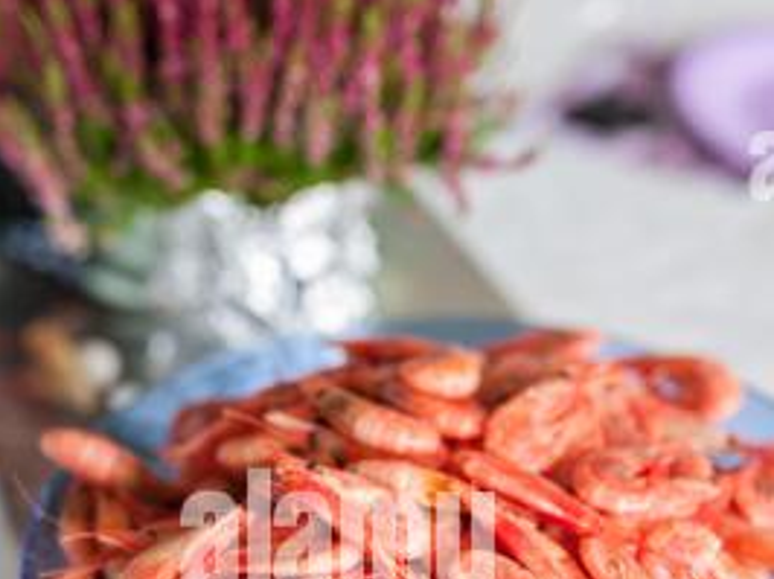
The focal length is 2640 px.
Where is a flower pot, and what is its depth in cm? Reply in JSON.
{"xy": [245, 266], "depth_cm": 116.5}
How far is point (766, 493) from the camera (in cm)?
90.1
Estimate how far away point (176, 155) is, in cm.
111.2
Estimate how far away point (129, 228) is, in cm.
118.1
